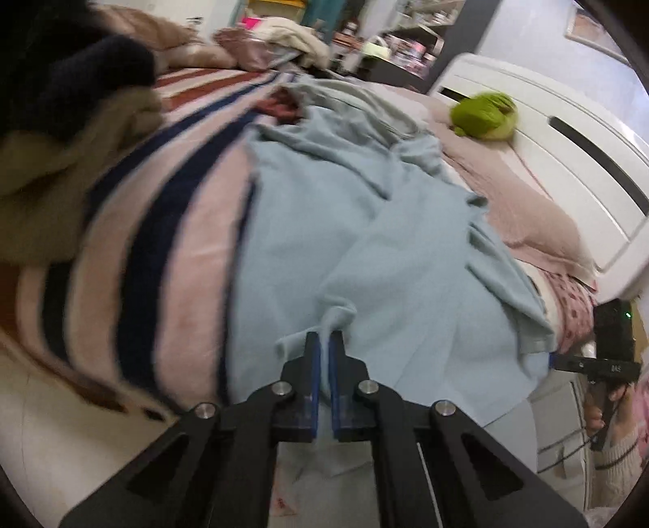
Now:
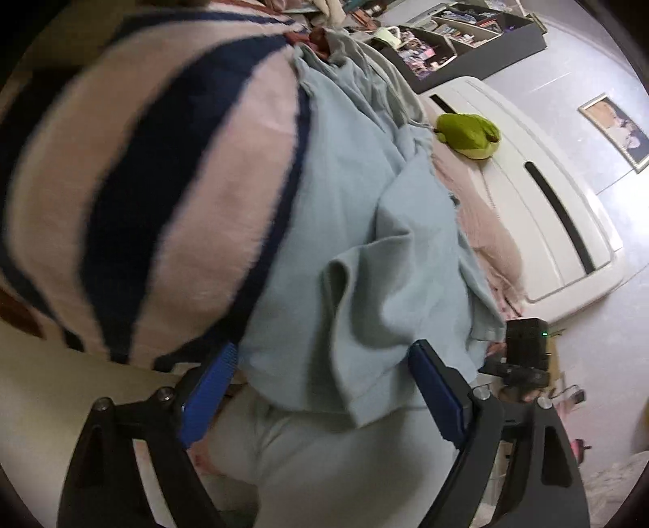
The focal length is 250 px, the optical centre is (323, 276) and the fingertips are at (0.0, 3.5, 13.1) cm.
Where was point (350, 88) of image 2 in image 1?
[313, 143]
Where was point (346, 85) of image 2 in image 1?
[308, 142]
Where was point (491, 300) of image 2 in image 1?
[531, 307]
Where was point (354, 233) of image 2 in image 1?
[297, 319]
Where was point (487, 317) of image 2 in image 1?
[533, 326]
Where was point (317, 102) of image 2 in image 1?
[261, 192]
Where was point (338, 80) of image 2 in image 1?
[298, 141]
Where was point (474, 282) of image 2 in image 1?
[506, 292]
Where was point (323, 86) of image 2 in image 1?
[278, 160]
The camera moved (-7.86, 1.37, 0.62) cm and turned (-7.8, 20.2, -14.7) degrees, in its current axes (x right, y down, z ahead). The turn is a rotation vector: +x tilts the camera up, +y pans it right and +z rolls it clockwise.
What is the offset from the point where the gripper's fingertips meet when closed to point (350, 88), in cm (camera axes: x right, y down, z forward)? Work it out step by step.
Same point in image 1: (313, 143)
Lens distortion: large, but it mostly cancels out here
Corrected for the turn = (313, 143) rotated by (7.8, -20.2, 14.7) degrees = (261, 76)
Parallax in x = 261 - 350 = -89 px
Pixels from centre = 261 - 323 = -62 px
Depth = (focal length × move right - pixels from centre × move ahead) / parallax = (250 × (-7.86) - (-62) × 0.62) / (-89) = (-1965 - (-38.44)) / (-89) = -1926.56 / (-89) = 21.6 cm
Right of the camera ≈ 2.9 cm
Down from the camera ≈ -20.6 cm
Offset = (right, down, depth) - fingertips = (2.9, -20.6, 21.6) - (0.0, 3.5, 13.1) = (2.9, -24.1, 8.5) cm
Would closing now pinch that exact spot? no
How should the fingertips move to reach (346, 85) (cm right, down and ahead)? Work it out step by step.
Same point in image 1: (308, 142)
Lens distortion: large, but it mostly cancels out here
Corrected for the turn = (308, 142) rotated by (7.8, -20.2, 14.7) degrees = (256, 72)
Parallax in x = 256 - 346 = -90 px
Pixels from centre = 256 - 323 = -67 px
Depth = (focal length × move right - pixels from centre × move ahead) / parallax = (250 × (-7.86) - (-67) × 0.62) / (-90) = (-1965 - (-41.54)) / (-90) = -1923.46 / (-90) = 21.4 cm
Right of the camera ≈ 2.5 cm
Down from the camera ≈ -20.9 cm
Offset = (right, down, depth) - fingertips = (2.5, -20.9, 21.4) - (0.0, 3.5, 13.1) = (2.5, -24.4, 8.3) cm
Would closing now pinch that exact spot? no
